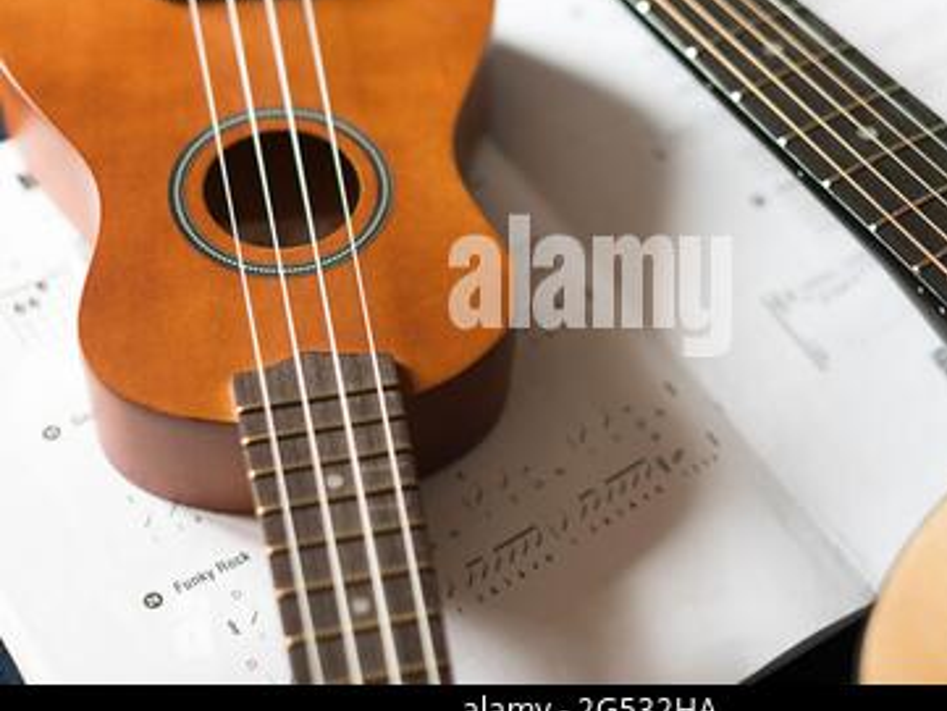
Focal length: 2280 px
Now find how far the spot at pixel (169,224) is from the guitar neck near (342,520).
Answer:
~4.5 inches.
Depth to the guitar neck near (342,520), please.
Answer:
~25.0 inches.
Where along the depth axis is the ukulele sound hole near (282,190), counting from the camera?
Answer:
~28.7 inches.
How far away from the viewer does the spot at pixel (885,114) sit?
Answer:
~28.1 inches.
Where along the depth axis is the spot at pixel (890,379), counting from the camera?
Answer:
~29.2 inches.
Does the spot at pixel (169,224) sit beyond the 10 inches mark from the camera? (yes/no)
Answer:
Yes.
